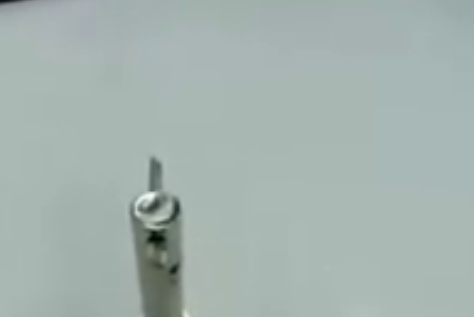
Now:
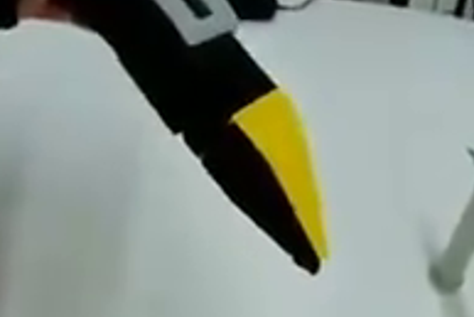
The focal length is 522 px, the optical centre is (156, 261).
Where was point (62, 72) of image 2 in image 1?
out of view
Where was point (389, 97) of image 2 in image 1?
[201, 64]
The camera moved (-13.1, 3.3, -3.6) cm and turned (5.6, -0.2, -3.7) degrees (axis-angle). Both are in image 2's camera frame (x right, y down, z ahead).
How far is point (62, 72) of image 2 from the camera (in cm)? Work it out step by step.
In image 1: out of view, so can't triangulate
Depth: about 35.2 cm
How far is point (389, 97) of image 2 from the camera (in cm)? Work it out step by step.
In image 1: (201, 64)
Lens distortion: too large to triangulate
Depth: about 33.1 cm
